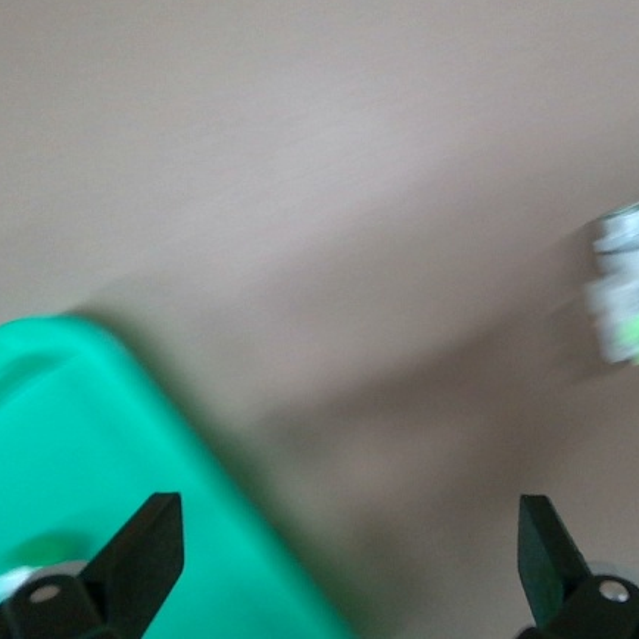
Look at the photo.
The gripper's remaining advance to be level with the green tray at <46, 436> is 0.101 metres.
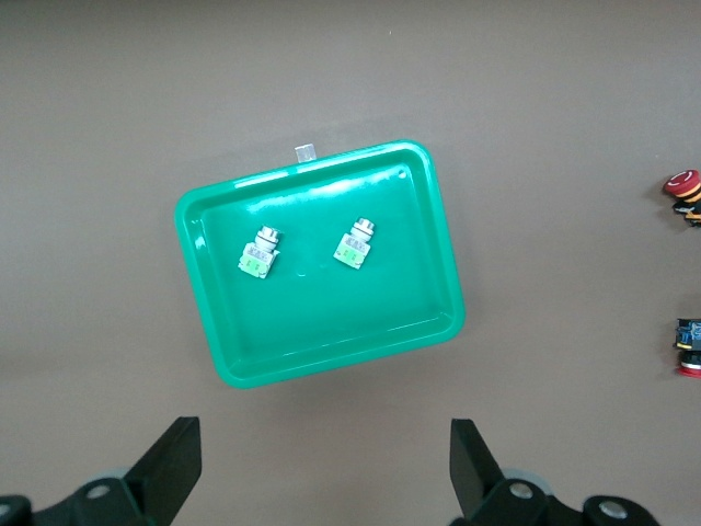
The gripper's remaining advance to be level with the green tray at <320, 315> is 0.408 metres.
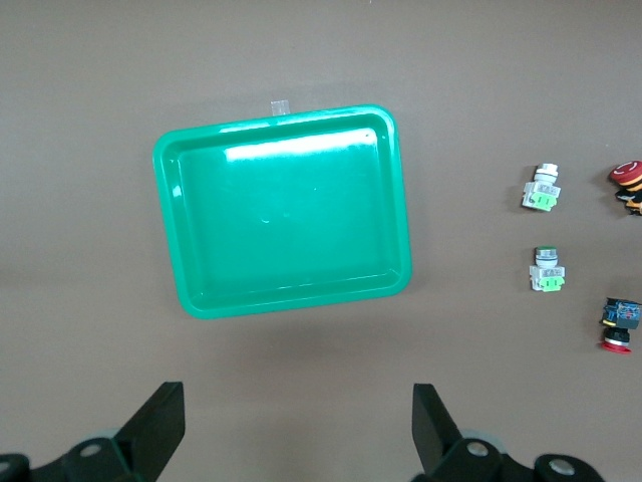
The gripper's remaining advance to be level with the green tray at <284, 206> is 0.405 metres.
